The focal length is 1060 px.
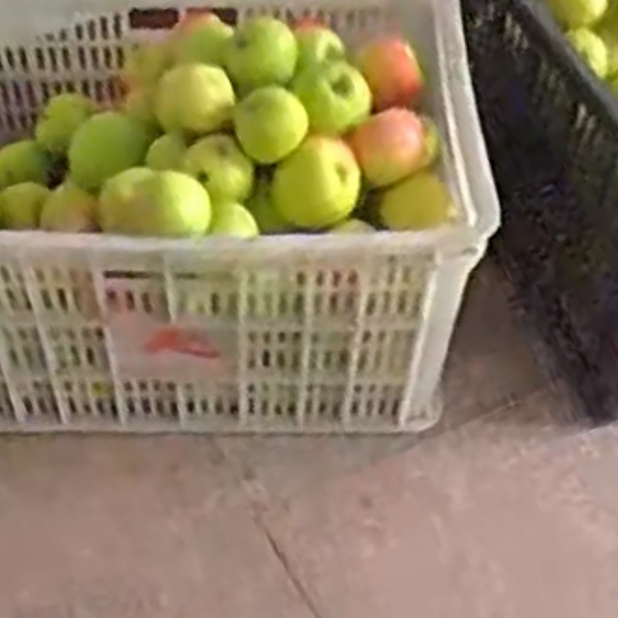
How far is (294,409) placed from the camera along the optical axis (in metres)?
1.06

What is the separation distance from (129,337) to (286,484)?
216mm

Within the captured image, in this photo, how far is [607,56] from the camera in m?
1.07

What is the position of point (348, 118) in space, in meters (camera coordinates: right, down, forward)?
(0.034, -0.172, 0.990)

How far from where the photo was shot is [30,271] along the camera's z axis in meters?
0.92

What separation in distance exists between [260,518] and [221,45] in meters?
0.45

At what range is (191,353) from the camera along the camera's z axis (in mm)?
996

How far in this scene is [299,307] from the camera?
0.94 metres

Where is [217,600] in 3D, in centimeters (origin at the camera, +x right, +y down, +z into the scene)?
(-8.8, 28.2, 100.6)

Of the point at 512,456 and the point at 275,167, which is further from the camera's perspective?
the point at 512,456

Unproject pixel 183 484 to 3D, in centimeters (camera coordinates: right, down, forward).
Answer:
(-12.6, 17.6, 105.3)

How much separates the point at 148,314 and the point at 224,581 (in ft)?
0.90

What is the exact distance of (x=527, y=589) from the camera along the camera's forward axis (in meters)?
0.96

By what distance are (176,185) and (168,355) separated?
16.5 cm

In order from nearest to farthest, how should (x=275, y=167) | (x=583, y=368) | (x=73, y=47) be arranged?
(x=275, y=167)
(x=583, y=368)
(x=73, y=47)

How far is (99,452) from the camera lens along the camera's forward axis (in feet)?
3.48

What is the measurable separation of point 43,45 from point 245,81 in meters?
0.33

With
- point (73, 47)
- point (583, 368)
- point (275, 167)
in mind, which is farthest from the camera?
point (73, 47)

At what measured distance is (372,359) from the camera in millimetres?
995

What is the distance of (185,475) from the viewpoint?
1056mm

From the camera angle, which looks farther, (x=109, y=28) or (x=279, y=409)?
(x=109, y=28)

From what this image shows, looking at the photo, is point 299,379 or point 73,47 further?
point 73,47

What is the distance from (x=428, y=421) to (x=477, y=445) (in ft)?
0.18
